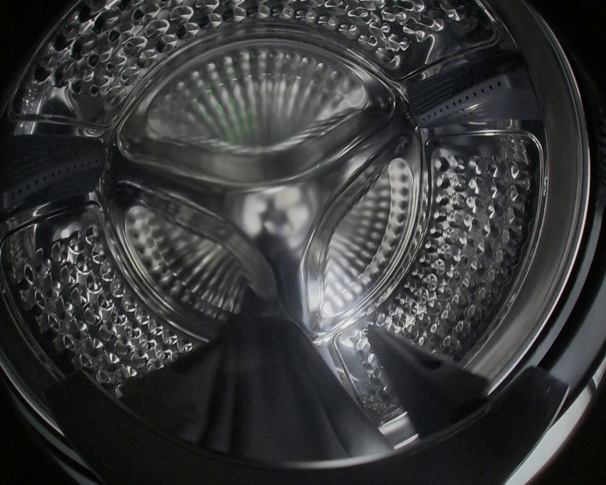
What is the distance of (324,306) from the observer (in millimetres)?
263

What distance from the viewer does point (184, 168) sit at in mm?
151
